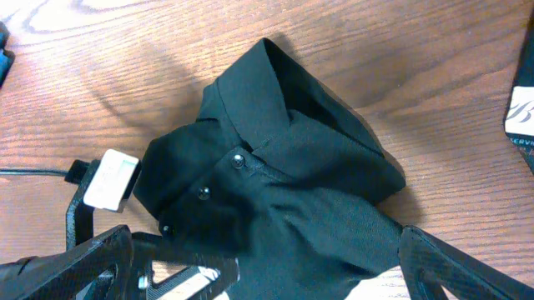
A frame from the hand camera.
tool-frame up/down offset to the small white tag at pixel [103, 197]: down by 0.040 m
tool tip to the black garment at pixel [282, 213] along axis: 0.123 m
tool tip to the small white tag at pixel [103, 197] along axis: 0.088 m
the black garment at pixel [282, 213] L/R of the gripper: right
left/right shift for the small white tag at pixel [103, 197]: left by 0.116 m
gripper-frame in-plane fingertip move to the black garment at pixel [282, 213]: right by 0.015 m; down by 0.081 m
